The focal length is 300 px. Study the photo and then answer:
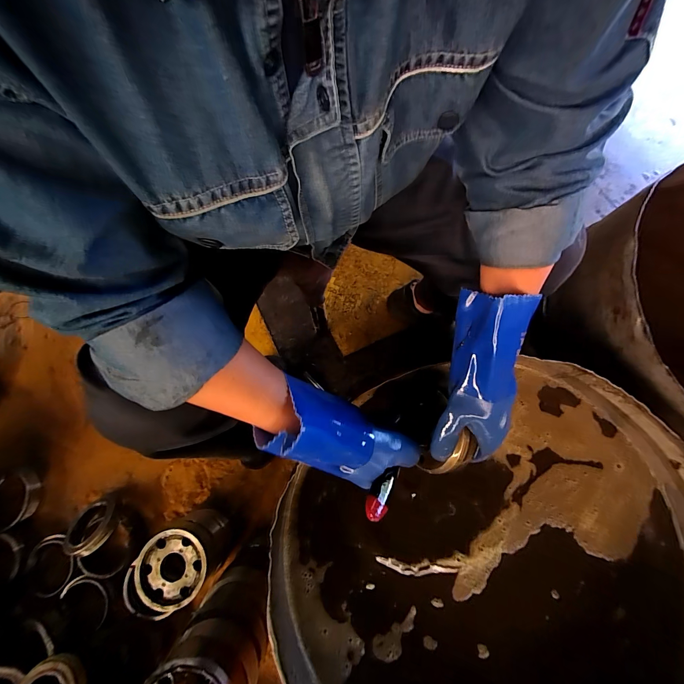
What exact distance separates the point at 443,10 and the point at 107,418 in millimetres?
384

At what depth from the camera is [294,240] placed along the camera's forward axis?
0.758 feet

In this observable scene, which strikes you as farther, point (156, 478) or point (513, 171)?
point (156, 478)

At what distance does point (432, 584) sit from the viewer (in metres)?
0.403

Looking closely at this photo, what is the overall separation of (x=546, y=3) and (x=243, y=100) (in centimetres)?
18.5

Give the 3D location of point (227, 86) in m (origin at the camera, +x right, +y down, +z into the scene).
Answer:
(-0.058, -0.131, 0.151)

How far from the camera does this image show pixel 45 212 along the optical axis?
0.150 m

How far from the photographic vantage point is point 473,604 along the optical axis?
396mm

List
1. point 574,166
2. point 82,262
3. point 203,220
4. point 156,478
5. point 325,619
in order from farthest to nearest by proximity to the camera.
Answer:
point 156,478 > point 325,619 > point 574,166 > point 203,220 > point 82,262

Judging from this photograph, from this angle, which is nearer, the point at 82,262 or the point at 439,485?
the point at 82,262

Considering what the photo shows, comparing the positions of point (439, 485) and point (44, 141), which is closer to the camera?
point (44, 141)

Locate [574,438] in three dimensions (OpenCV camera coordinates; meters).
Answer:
(0.340, 0.142, 0.433)

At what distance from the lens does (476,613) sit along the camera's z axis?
1.289 feet

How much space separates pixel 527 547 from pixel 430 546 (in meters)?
0.133

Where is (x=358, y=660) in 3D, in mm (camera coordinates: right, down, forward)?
(21, 410, 380)

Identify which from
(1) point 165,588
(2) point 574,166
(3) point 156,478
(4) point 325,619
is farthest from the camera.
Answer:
(3) point 156,478

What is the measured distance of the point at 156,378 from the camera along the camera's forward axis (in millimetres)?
233

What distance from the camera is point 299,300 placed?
0.782m

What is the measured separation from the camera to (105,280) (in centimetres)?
20.1

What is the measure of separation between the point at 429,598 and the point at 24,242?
552 millimetres

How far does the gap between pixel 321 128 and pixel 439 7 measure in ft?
0.303

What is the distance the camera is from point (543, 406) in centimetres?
45.2

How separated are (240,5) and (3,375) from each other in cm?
88.6
